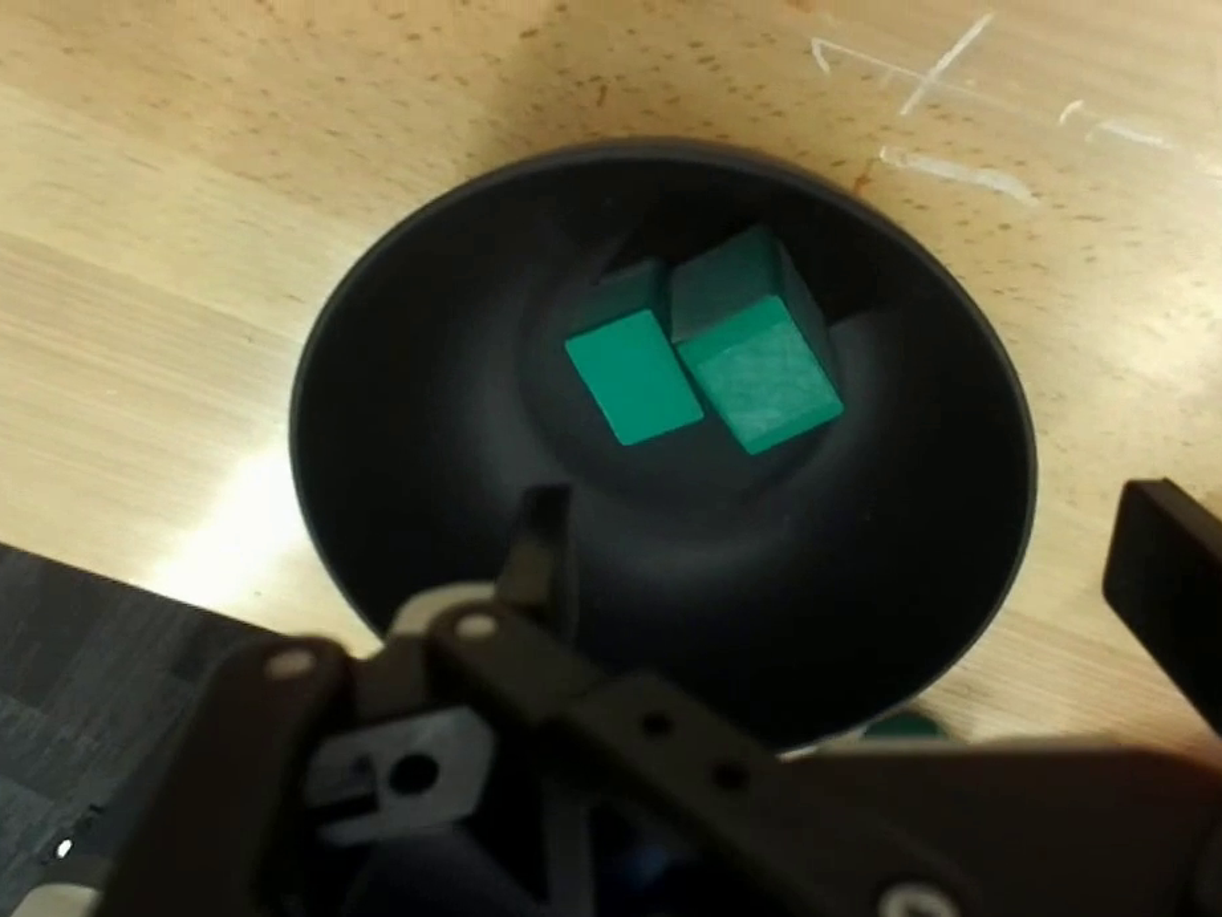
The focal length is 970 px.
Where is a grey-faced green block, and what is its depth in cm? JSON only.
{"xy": [747, 329], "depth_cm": 22.0}
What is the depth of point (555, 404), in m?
0.281
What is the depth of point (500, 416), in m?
0.279
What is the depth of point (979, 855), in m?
0.081
